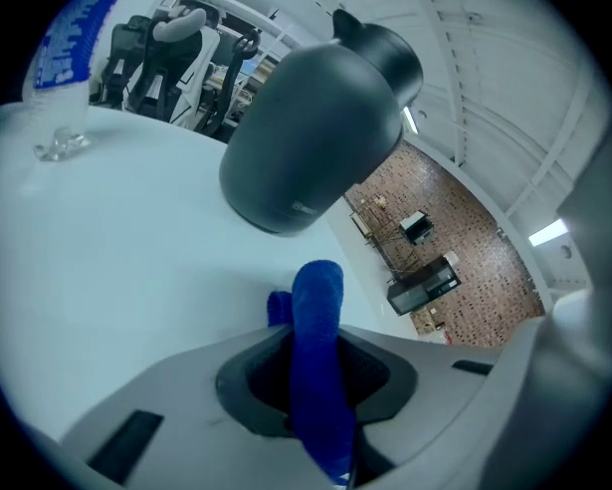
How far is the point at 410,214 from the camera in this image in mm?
3045

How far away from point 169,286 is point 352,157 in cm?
16.2

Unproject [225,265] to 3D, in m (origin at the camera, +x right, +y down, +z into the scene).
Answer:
(-0.060, 0.015, 0.104)

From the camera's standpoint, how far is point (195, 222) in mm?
105

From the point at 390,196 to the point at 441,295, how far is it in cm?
260.8

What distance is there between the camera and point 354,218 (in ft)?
11.359

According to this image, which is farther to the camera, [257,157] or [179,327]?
[257,157]

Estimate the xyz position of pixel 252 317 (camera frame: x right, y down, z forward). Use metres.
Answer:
(-0.037, 0.050, 0.095)

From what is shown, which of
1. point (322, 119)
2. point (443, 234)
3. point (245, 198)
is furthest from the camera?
point (443, 234)

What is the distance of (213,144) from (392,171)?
4360 mm

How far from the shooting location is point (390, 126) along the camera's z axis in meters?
0.100

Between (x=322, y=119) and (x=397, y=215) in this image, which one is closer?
(x=322, y=119)

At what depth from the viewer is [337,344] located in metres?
0.097

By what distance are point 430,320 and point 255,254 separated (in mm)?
3433

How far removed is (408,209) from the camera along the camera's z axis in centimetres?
308.6

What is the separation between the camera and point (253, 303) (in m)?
0.102

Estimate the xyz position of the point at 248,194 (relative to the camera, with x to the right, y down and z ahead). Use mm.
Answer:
(-54, -47, 132)

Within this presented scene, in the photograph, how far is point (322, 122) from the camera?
91 mm

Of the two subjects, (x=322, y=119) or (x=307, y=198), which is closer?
(x=322, y=119)

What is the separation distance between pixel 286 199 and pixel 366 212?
13.084 feet

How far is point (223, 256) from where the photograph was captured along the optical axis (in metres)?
0.107

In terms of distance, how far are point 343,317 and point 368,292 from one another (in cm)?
214.9

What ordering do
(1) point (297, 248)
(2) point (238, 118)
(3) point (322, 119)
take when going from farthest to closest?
(2) point (238, 118) > (1) point (297, 248) > (3) point (322, 119)
